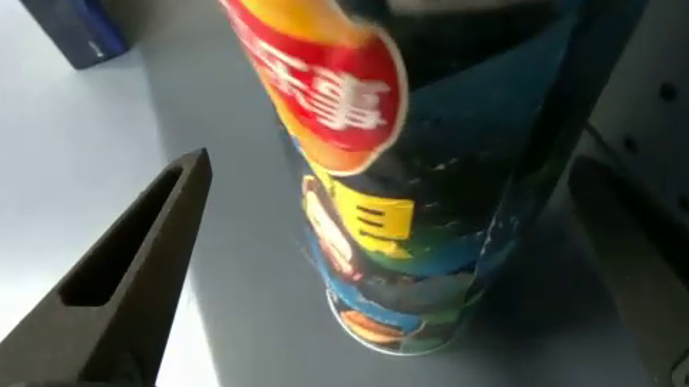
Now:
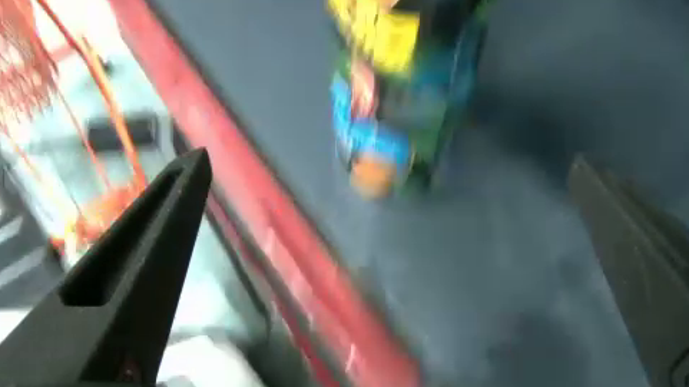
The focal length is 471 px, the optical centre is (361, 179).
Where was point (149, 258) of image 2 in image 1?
on the gripper
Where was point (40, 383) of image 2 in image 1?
on the gripper
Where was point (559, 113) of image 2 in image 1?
out of view
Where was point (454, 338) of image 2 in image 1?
out of view
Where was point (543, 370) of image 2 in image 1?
out of view
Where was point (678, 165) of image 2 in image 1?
out of view
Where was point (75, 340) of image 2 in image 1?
on the gripper
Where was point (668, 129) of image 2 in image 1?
out of view
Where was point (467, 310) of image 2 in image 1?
out of view
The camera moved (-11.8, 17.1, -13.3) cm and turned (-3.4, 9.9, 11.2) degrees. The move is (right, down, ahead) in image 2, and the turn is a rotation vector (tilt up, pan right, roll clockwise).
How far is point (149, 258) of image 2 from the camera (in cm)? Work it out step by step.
Match in image 1: it moves with the camera, so can't triangulate
Depth ≈ 8.5 cm
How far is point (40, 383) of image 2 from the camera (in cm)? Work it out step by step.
Match in image 1: it moves with the camera, so can't triangulate
Depth ≈ 6.2 cm
